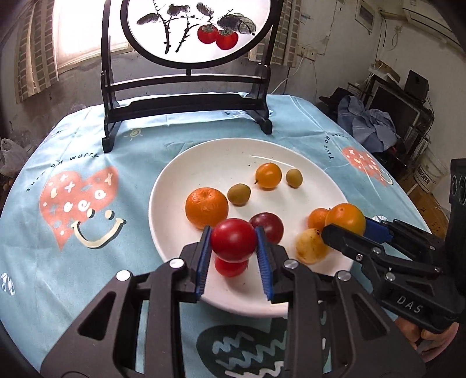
deeper of the red tomato at <233, 239> and the white oval plate	the white oval plate
gripper opening for the red tomato at <233, 239>	2.9 centimeters
